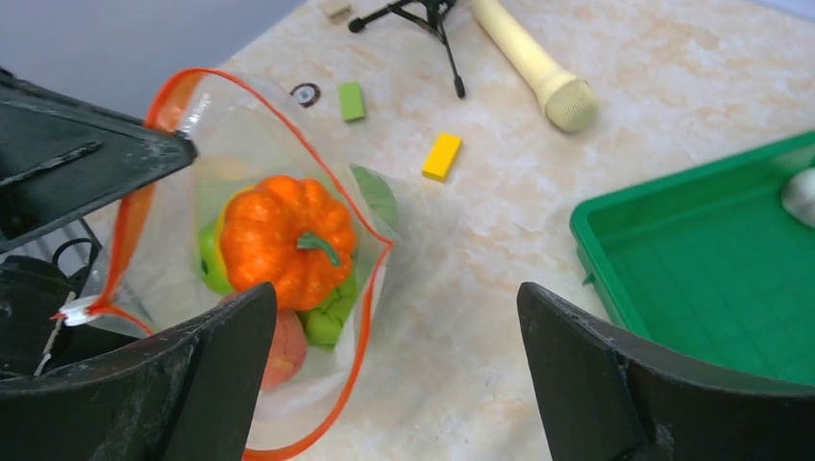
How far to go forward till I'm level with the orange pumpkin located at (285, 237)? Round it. 7 cm.
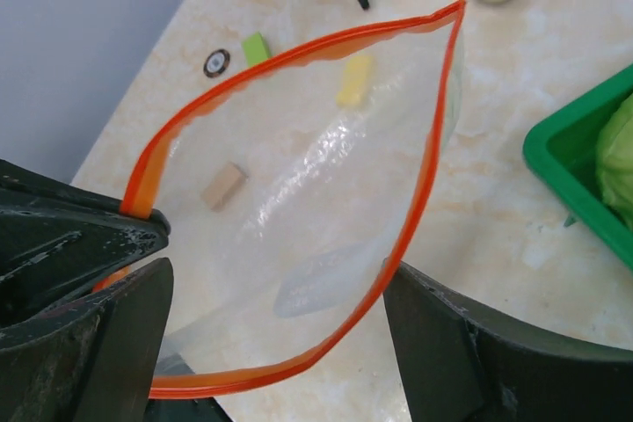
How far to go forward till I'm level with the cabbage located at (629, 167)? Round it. 6 cm.
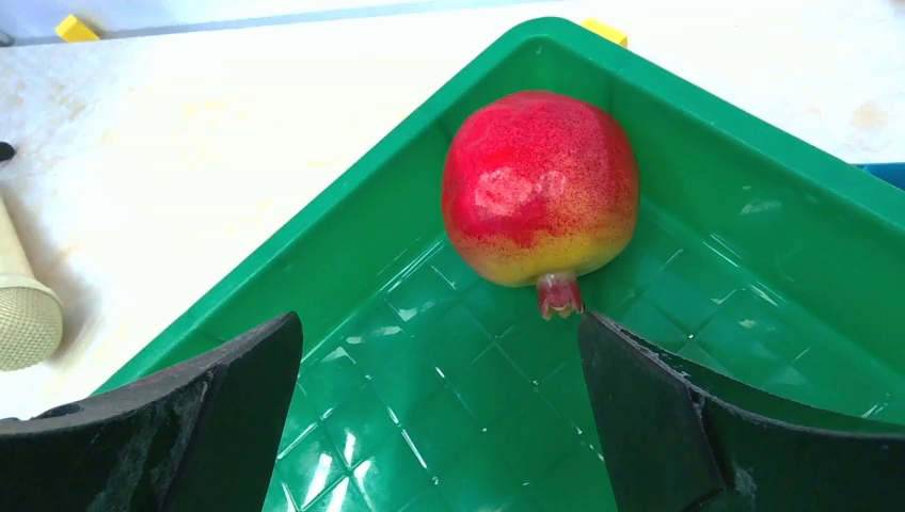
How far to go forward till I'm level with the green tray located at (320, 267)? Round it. 4 cm.
